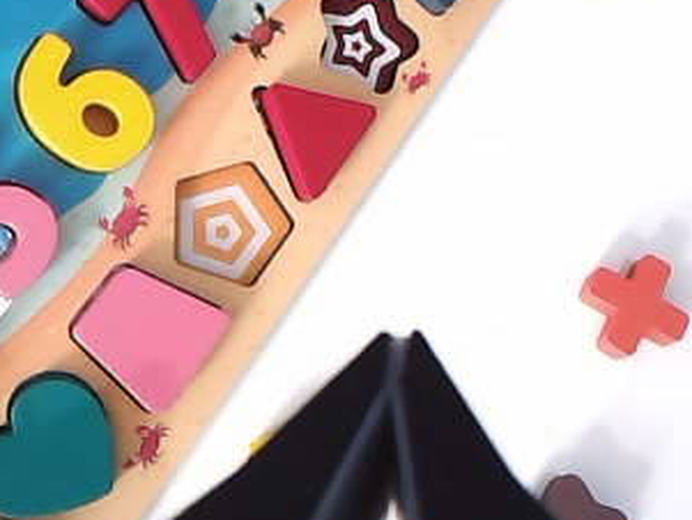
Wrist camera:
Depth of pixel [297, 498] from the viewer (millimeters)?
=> 83mm.
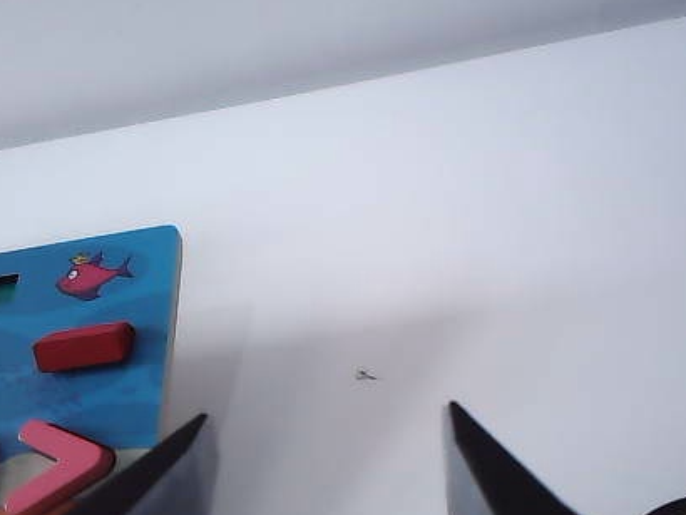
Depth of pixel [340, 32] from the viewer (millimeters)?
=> 542mm.
